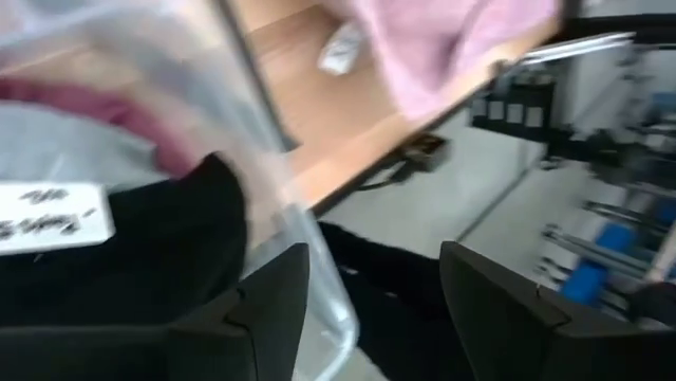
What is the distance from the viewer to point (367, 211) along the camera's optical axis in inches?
70.43

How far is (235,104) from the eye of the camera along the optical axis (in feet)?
0.951

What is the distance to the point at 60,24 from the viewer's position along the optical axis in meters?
0.205

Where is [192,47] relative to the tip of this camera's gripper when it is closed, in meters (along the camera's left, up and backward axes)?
(0.121, 0.129, -0.146)

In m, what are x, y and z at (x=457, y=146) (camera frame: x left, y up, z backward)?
(-0.728, 0.294, -2.120)

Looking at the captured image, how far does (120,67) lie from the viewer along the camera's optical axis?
9.10 inches

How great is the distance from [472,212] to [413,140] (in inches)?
89.06

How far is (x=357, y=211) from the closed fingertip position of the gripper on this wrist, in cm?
163.5

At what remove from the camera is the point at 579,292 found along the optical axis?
3.353m

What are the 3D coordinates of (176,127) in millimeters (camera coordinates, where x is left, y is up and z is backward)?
(128, 52, -267)

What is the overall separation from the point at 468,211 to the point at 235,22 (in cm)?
245.5

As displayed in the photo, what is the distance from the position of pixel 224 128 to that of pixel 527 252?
153.69 inches

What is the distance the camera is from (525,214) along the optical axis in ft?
10.311

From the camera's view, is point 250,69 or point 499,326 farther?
point 250,69

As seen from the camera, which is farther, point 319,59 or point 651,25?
point 651,25

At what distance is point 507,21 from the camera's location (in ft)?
0.966

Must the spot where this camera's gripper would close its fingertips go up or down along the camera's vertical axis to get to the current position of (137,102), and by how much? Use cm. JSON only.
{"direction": "up", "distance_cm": 8.5}

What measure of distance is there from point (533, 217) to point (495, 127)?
2.958m

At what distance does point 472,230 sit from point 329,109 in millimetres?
2472

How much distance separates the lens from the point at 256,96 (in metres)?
0.300

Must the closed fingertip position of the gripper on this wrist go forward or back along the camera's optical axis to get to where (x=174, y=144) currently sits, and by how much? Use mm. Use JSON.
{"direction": "forward", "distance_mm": 158}

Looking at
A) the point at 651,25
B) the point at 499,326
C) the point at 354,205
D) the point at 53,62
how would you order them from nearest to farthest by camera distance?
the point at 499,326, the point at 53,62, the point at 651,25, the point at 354,205

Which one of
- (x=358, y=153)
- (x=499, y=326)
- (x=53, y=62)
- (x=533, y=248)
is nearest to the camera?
(x=499, y=326)

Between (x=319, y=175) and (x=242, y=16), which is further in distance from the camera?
(x=319, y=175)

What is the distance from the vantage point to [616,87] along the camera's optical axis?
3737 millimetres

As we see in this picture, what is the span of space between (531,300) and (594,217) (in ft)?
16.731

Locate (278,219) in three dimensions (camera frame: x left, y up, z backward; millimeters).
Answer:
(65, -27, -358)
